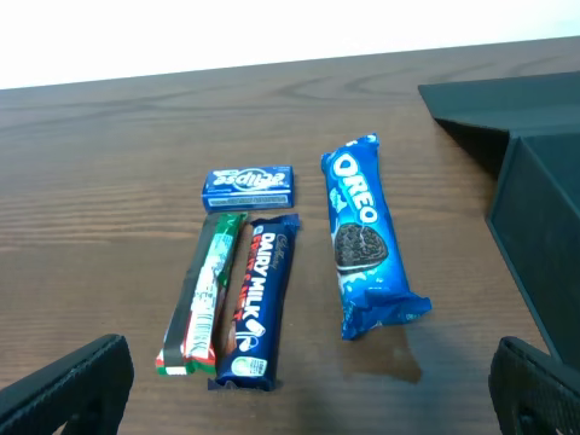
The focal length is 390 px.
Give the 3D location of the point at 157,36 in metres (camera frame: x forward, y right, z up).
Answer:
(0.580, -0.193, 0.264)

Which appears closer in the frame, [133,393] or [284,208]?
[133,393]

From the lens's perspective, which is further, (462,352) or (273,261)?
(273,261)

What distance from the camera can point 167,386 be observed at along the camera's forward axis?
0.793 ft

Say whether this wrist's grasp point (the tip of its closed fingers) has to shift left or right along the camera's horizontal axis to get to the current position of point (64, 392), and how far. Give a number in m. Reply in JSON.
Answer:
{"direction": "left", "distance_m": 0.045}

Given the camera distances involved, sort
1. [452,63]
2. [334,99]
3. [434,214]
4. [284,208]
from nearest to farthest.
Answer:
[434,214] → [284,208] → [334,99] → [452,63]

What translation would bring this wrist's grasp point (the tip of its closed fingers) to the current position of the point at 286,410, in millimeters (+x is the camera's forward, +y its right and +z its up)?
(128, -5, -76)

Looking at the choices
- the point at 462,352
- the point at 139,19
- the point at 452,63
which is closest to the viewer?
the point at 462,352

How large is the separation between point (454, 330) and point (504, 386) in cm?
17.0

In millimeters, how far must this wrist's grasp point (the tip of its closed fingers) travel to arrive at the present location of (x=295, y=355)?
160

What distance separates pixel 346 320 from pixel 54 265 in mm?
247

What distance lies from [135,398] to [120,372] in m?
0.171

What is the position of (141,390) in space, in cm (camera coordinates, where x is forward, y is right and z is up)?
(24.2, -9.0, -10.6)

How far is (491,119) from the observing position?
0.337m

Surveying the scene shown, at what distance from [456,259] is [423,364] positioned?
0.089m

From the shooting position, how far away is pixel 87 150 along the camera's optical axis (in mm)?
456

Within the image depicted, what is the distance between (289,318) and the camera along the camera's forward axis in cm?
26.6

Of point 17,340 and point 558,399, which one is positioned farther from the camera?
point 17,340

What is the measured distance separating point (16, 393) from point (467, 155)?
0.384 metres

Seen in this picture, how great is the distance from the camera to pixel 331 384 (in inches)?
9.04

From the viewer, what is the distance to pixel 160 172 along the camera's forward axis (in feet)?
1.341

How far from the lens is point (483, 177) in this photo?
34.5 cm

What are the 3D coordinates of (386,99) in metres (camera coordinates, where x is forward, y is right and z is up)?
(0.465, 0.115, 0.141)

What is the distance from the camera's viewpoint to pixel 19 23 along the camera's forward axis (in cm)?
57.5

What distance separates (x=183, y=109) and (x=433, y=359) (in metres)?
0.418

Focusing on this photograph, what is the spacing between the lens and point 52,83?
625mm

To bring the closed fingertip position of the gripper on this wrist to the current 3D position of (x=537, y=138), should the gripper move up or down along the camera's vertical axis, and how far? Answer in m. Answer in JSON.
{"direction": "up", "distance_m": 0.086}
